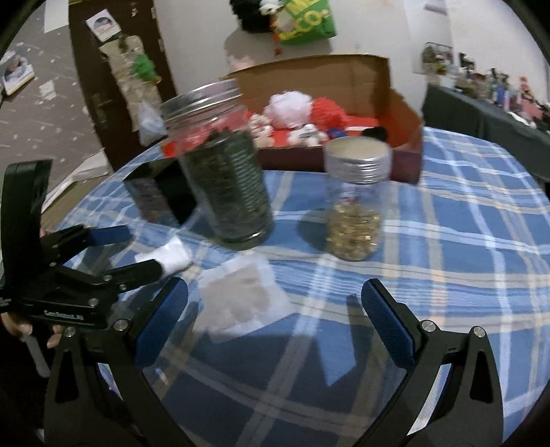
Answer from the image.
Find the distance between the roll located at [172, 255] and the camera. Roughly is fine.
around 6 in
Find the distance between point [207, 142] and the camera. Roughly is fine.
around 5 in
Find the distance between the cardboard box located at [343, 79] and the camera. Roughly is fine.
around 14 in
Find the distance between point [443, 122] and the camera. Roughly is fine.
around 27 in
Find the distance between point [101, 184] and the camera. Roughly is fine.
around 17 in
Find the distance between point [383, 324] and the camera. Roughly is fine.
around 3 in
